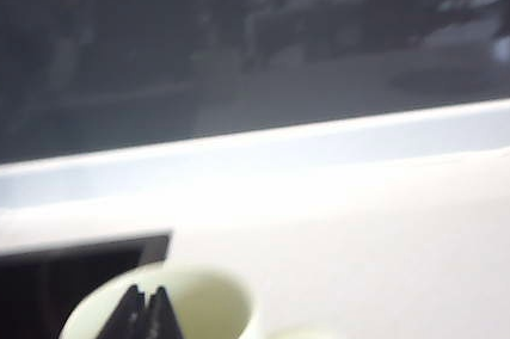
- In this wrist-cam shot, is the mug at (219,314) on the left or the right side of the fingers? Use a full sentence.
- The mug at (219,314) is positioned to the gripper's right.
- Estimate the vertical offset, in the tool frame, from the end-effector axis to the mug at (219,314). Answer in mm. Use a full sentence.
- The up/down move of the end effector in its own frame that lines it up with the mug at (219,314) is 153 mm down.
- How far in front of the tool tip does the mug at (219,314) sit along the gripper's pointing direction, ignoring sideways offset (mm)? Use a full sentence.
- Projected onto the approach axis, the distance from the fingertips to the mug at (219,314) comes to 114 mm.
